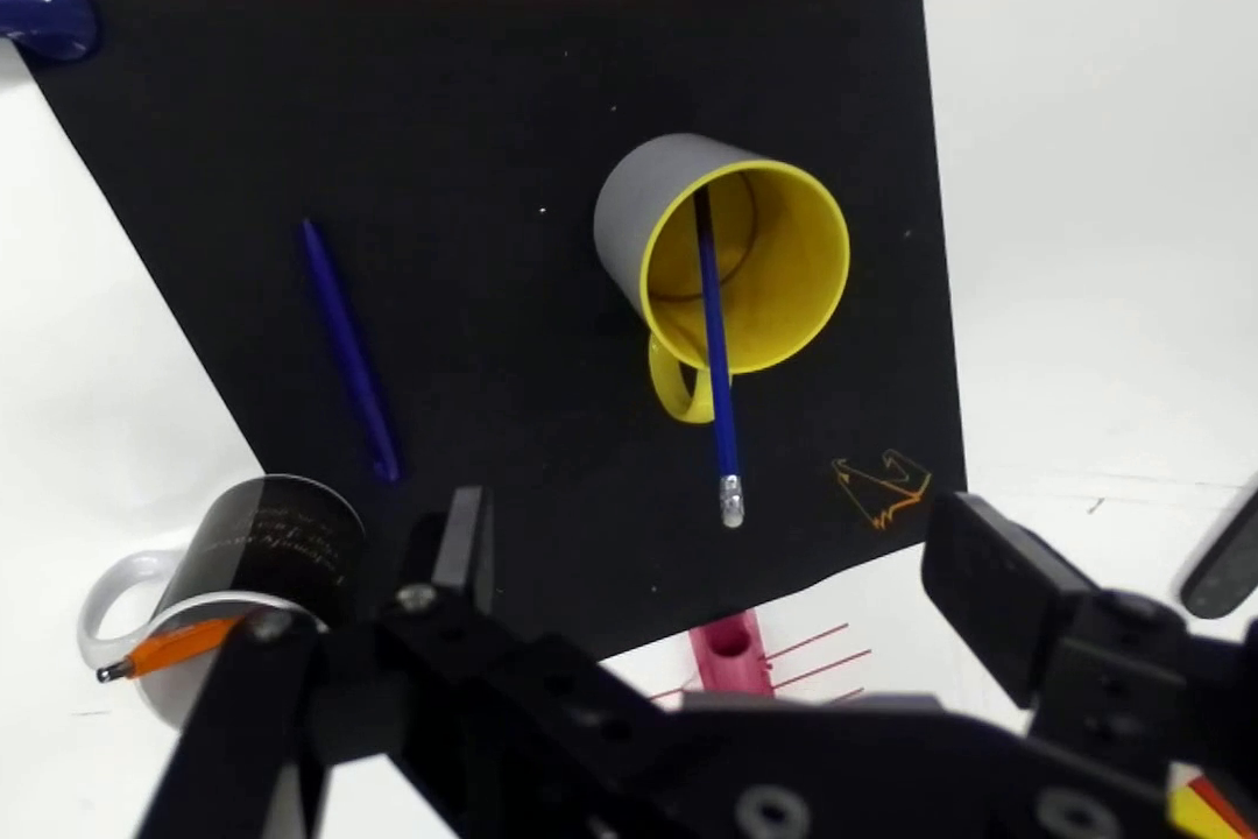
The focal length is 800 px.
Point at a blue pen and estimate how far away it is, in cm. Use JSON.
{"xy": [357, 371], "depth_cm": 38.8}
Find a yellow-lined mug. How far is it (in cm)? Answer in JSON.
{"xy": [776, 213], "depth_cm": 35.2}
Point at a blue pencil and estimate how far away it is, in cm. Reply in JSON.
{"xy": [729, 487], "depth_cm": 28.8}
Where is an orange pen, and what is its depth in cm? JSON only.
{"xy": [170, 648], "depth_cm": 33.5}
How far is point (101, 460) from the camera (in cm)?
39.9
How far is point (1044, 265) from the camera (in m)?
0.422
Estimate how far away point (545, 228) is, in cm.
37.8
